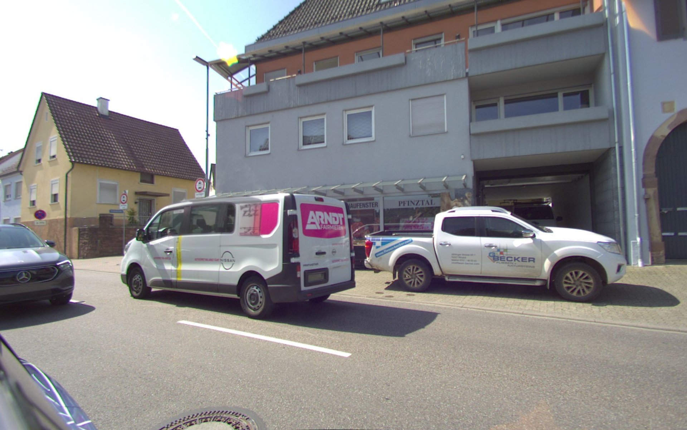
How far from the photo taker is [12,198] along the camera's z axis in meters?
27.2

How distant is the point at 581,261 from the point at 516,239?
1.22m

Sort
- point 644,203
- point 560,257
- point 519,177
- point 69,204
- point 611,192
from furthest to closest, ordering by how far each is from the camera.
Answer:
point 69,204 → point 519,177 → point 611,192 → point 644,203 → point 560,257

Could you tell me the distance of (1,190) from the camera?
107ft

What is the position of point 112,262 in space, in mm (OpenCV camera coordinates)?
(-10652, 2251, 16853)

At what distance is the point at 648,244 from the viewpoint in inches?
358

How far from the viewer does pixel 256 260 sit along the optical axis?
5.56m

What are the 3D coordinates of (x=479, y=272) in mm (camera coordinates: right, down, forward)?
(2949, 1192, 7457)

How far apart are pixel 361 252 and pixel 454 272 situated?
11.9 ft

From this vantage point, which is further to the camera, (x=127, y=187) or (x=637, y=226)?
(x=127, y=187)

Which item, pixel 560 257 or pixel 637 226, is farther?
pixel 637 226

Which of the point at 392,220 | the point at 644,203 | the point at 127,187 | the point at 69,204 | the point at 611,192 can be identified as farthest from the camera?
the point at 127,187

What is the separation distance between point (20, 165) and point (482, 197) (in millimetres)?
34557

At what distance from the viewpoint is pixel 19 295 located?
6.62 meters

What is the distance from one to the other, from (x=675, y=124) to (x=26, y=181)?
34.3 m

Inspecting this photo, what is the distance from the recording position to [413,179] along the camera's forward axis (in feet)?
39.2

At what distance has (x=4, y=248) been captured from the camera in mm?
7197

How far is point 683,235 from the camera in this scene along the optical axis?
9.48m

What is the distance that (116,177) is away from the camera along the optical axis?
22.5m

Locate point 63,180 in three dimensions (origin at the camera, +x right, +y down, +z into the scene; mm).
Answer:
(-16567, -1979, 21554)

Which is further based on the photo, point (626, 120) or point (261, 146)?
point (261, 146)

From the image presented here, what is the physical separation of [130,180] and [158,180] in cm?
175

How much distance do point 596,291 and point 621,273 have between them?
0.65 meters
